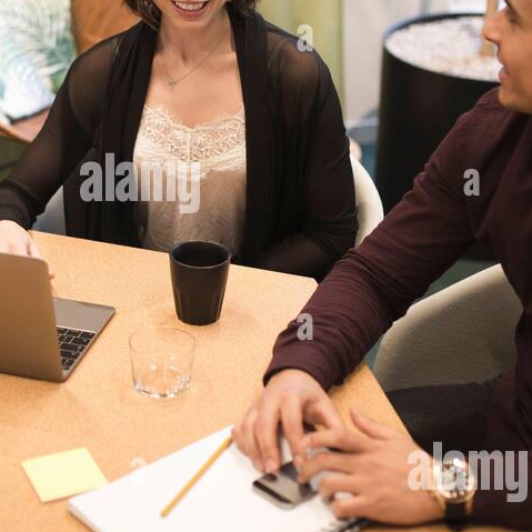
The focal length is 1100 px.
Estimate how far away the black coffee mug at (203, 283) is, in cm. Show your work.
Edge pixels: (199, 240), (199, 326)
Real span ~ 12.1 cm
Apparent span = 326 - 240 = 86 px
Distance = focal length * real span / apparent span = 1100 * 12.1 / 86 = 154.8 cm
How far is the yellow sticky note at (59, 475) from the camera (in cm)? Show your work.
Edge pixels: (30, 485), (96, 462)
Real span ~ 8.0 cm
Apparent span = sqrt((96 - 30)**2 + (485 - 462)**2) = 70 px
Distance = focal length * real span / apparent span = 1100 * 8.0 / 70 = 125.7 cm
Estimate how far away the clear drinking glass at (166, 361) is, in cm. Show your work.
Edge pixels: (162, 324), (162, 398)
Real span ~ 9.7 cm
Apparent span = 398 - 324 = 74 px
Distance = focal length * real span / apparent span = 1100 * 9.7 / 74 = 144.2 cm
